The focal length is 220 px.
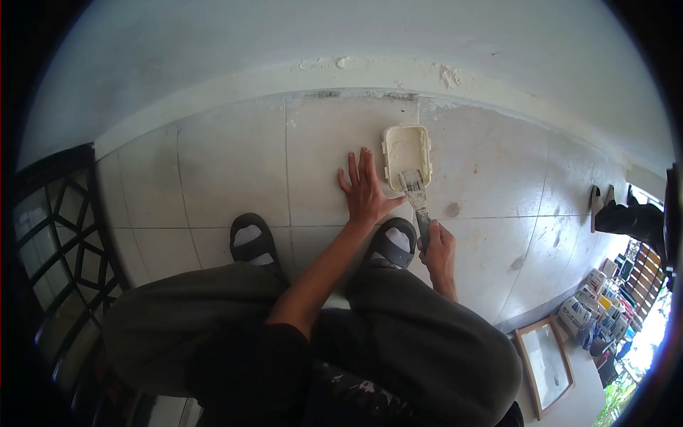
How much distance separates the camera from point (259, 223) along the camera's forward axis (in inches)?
19.11

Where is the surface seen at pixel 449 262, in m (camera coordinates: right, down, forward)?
(0.179, 0.078, 0.350)

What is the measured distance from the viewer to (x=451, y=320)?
8.59 inches

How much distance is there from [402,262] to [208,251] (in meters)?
0.525

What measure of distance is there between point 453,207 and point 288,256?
1.541ft

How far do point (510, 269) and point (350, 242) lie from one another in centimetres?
74.6

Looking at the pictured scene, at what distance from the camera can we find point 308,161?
463mm

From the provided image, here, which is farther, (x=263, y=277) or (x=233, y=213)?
(x=233, y=213)

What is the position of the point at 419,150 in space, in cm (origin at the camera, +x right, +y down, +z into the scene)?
(16.0, -15.1, 45.0)

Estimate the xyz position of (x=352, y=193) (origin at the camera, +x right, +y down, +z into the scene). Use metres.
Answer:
(0.012, -0.054, 0.462)

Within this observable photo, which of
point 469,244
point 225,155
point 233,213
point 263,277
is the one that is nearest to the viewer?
point 263,277

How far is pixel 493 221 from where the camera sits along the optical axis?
606 mm

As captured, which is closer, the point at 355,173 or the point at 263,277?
the point at 263,277

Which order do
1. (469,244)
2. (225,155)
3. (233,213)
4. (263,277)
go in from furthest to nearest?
(469,244) → (233,213) → (225,155) → (263,277)

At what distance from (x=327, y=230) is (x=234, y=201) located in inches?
9.60

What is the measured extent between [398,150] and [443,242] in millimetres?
221

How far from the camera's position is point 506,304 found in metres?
0.785

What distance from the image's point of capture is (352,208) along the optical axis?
471 millimetres

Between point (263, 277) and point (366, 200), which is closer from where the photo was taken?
point (263, 277)

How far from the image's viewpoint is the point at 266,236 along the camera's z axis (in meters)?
0.502

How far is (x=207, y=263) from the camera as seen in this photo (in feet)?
1.752

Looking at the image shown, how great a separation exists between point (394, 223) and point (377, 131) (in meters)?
0.214

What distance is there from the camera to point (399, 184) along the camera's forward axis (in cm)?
46.1
